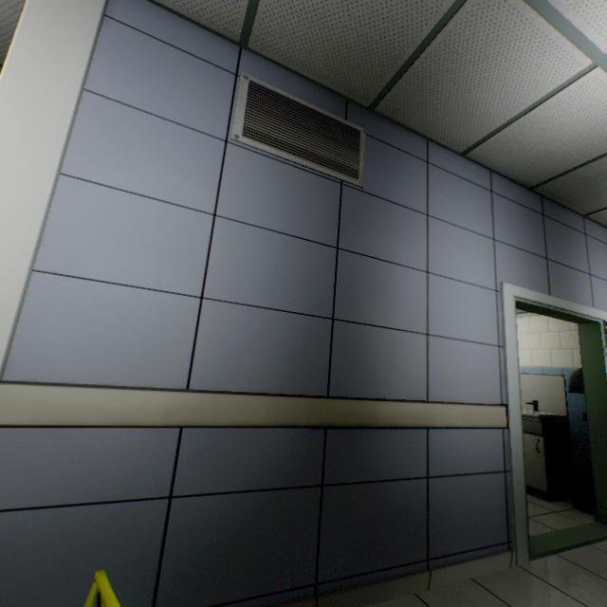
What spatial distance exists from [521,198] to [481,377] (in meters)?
1.94

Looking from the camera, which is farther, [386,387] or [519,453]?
[519,453]

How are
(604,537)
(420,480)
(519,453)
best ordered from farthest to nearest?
(604,537), (519,453), (420,480)

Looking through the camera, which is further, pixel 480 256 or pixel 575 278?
pixel 575 278

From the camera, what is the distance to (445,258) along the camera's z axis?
2.48 meters

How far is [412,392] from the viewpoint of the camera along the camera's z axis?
2.13m

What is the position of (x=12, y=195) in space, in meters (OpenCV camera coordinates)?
(-1.29, -0.48, 1.34)

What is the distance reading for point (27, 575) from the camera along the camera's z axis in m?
1.20

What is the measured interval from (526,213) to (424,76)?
189cm

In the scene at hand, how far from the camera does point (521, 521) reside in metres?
2.34

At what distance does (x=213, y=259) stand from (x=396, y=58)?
175cm

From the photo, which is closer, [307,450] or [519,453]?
[307,450]

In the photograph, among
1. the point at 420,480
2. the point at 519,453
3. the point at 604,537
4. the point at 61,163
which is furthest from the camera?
the point at 604,537

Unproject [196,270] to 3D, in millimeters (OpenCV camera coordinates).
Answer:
(-581, -178, 1651)

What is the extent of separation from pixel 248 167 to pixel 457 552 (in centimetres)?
291

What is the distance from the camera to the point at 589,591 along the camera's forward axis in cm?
204

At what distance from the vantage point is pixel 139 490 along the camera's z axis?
1.40 m

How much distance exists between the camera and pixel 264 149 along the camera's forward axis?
1.93m

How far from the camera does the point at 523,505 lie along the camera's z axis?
237 centimetres

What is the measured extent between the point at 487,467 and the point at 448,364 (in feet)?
2.77

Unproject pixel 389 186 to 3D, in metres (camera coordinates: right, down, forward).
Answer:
(0.66, -0.91, 2.35)

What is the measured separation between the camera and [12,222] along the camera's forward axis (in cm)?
133

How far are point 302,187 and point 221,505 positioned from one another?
1893 millimetres
